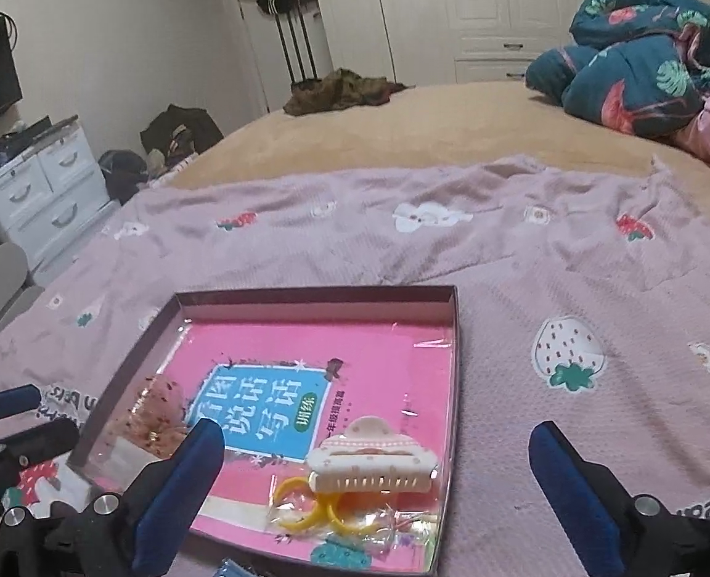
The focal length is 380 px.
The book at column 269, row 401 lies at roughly 29.2 cm from the camera.
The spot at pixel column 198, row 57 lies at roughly 232.2 cm from the camera.
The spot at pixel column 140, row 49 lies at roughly 177.5 cm from the camera.
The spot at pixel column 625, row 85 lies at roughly 66.0 cm from the camera.
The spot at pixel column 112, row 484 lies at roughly 22.2 cm from the camera.
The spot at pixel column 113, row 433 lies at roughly 25.8 cm from the camera.
